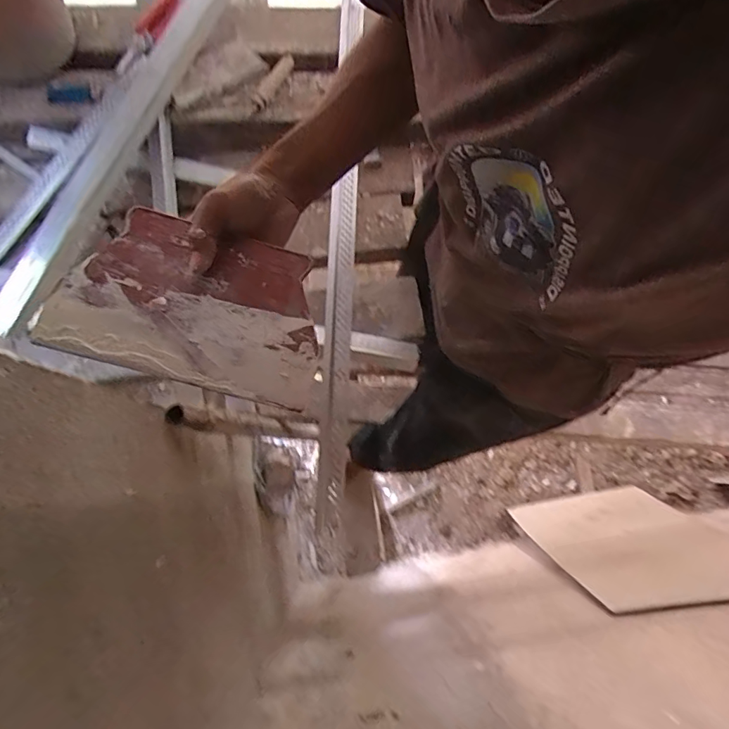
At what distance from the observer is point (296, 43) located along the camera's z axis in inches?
29.80

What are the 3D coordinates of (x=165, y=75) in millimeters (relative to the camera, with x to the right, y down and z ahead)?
(-296, -430, 686)

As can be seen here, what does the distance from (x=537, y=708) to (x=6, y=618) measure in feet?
2.951

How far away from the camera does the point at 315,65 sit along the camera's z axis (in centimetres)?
74.5

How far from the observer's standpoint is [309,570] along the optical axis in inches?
89.47

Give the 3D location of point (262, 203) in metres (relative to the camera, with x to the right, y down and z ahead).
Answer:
(-0.093, -0.147, 0.420)

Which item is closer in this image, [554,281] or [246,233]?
[554,281]

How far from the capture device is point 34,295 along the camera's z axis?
0.618 meters

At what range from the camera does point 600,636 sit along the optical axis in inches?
43.98

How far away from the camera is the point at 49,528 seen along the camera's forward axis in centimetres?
40.9

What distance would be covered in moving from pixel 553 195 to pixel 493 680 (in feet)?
3.494

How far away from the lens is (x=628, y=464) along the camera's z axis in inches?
100.17

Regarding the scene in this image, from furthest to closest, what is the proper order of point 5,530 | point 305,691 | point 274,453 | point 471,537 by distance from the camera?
point 471,537
point 274,453
point 305,691
point 5,530

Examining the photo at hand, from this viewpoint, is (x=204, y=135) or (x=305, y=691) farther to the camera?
(x=305, y=691)

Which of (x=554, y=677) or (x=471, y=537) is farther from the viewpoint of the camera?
(x=471, y=537)

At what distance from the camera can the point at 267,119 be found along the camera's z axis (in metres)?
0.716

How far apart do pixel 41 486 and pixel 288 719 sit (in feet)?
2.701

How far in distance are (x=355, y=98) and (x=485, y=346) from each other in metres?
0.296

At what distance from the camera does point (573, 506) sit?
2.343m

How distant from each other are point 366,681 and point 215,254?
109.6 cm

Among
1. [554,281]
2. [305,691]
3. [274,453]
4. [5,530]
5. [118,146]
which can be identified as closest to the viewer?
[554,281]

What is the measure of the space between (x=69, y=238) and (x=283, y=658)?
1117mm

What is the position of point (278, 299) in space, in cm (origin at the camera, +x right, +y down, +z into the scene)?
(-7.6, -5.8, 40.8)
